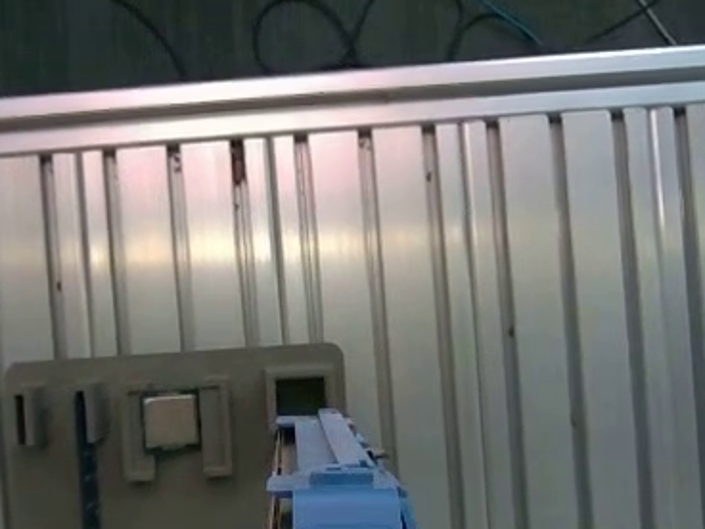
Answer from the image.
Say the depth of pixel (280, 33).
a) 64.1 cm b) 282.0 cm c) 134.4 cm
c) 134.4 cm
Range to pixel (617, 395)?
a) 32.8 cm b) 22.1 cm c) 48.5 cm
c) 48.5 cm
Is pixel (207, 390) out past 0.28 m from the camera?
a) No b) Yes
b) Yes
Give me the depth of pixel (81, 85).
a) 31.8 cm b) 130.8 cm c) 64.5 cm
b) 130.8 cm
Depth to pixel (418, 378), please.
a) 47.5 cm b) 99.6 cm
a) 47.5 cm
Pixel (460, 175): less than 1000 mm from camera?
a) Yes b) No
a) Yes
